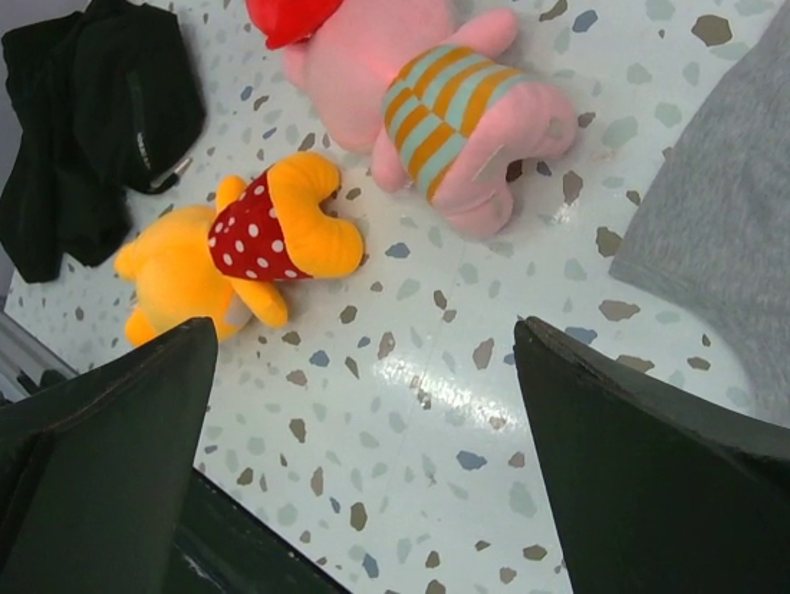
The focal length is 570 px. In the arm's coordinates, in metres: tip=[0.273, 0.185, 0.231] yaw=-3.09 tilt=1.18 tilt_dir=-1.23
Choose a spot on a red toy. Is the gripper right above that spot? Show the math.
Red toy: at (290, 0)
Going straight down, the gripper lands at: (579, 353)
Gap right in the picture ~ -0.128 m
Gap up in the picture ~ 0.215 m
Picture right, in the arm's axes = (cos(yaw), sin(yaw)) = (cos(-3.09), sin(-3.09)) = (-0.999, -0.052)
Picture up, in the arm's axes = (-sin(yaw), cos(yaw)) = (0.052, -0.999)
Move = gap right * picture right + gap up * picture up = -0.128 * (-0.999, -0.052) + 0.215 * (0.052, -0.999) = (0.139, -0.208) m
New position = tip + move = (0.273, 0.185) + (0.139, -0.208) = (0.412, -0.023) m
Distance to move = sqrt(0.139**2 + (-0.208)**2) = 0.250 m
Lined up (within 0.02 m)? 0.250 >= 0.02, so no
